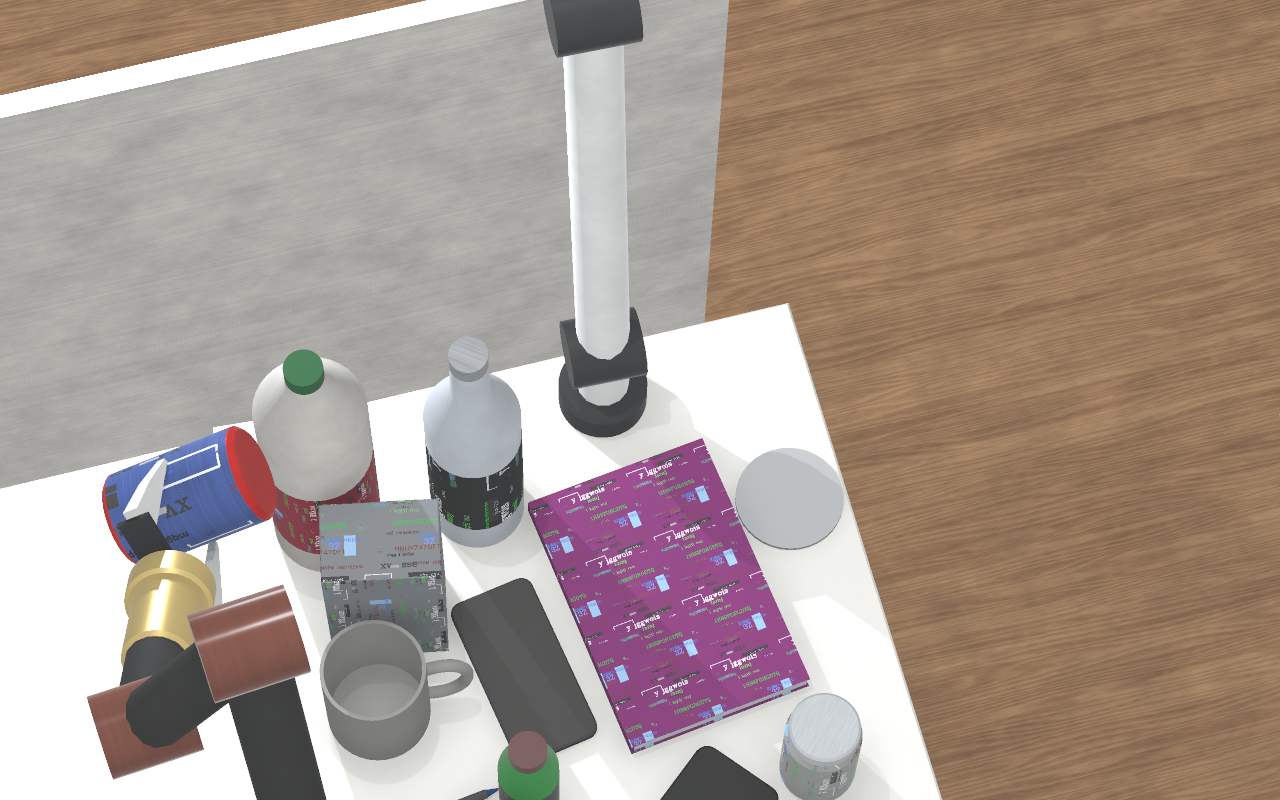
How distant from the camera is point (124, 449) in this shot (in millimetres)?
3646

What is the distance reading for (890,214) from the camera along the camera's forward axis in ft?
13.841

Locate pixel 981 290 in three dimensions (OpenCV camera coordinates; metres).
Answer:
(0.382, -0.123, 4.183)

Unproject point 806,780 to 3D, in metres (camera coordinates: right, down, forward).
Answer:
(0.130, 0.297, 2.910)

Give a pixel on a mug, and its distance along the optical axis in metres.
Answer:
[381, 688], 2.990 metres

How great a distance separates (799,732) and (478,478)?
31.7 centimetres

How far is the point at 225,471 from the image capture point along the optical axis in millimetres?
2713

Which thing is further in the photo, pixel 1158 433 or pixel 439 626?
pixel 1158 433

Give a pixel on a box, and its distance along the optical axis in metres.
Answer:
(385, 567), 2.853 metres

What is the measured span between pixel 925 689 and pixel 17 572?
127.2 cm

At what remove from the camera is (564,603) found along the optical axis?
3026mm

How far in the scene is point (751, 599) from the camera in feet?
9.877

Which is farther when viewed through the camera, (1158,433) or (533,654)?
(1158,433)

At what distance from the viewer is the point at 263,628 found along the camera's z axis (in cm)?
235.3

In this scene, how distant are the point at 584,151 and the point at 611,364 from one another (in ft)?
0.998

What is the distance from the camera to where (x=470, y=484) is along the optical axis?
9.572ft

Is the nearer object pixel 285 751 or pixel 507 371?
pixel 285 751

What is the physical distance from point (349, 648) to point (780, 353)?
17.81 inches

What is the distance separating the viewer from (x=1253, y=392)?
4139 millimetres
